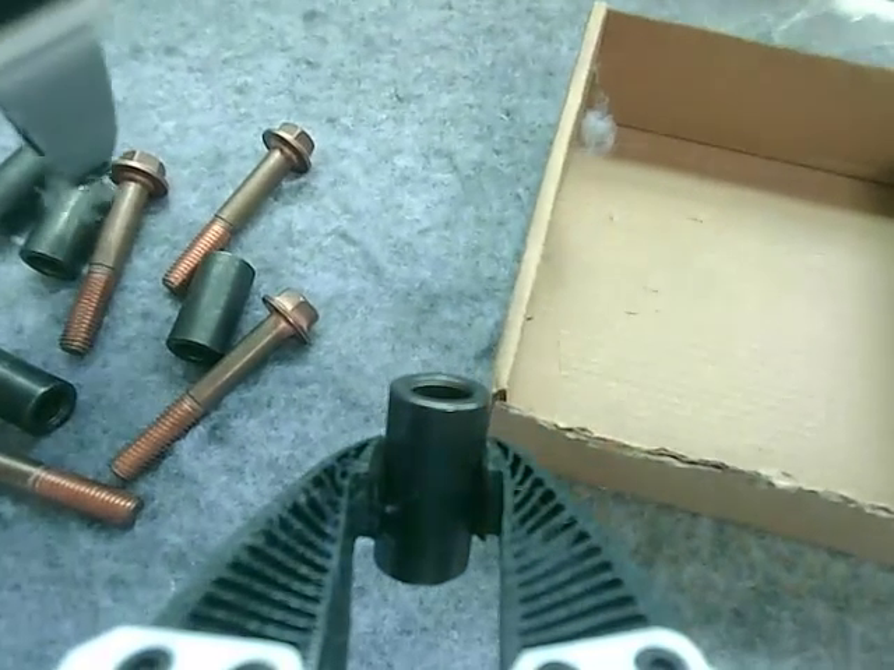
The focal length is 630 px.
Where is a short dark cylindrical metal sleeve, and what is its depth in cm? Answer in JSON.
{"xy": [203, 331], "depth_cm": 19.4}
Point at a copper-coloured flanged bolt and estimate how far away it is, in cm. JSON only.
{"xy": [294, 317], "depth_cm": 19.8}
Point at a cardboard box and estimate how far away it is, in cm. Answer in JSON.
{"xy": [696, 356], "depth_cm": 21.2}
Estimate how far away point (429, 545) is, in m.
0.113
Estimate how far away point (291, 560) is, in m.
0.090
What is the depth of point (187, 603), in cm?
8.0
